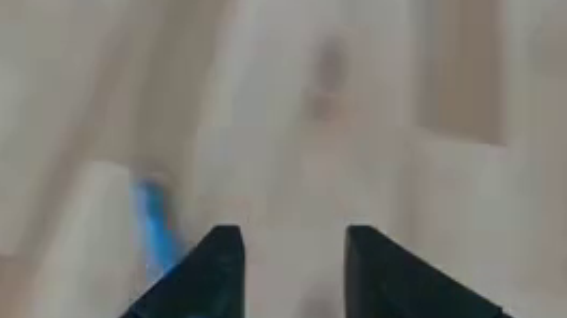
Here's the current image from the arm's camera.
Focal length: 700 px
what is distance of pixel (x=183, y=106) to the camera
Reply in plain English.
Looks like 0.313 m.
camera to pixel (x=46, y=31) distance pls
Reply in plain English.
Looks like 0.330 m.
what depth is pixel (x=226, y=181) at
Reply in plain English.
I'd say 0.295 m.
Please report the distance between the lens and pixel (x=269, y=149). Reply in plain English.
Its depth is about 0.304 m.
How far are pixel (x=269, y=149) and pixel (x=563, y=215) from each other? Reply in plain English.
Estimated: 0.125 m.
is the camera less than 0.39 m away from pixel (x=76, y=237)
yes
